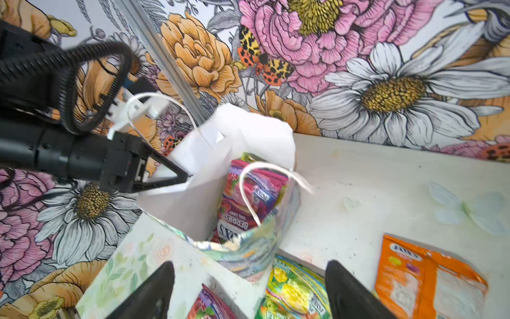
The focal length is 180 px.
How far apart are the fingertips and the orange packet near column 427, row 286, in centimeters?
~35.3 centimeters
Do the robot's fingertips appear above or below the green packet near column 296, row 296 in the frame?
above
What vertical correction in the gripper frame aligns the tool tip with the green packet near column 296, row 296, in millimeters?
247 millimeters down
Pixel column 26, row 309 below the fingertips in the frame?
yes
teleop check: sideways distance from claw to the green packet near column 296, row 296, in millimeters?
81 millimeters right
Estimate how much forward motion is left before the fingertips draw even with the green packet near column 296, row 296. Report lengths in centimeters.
~12.7 centimeters
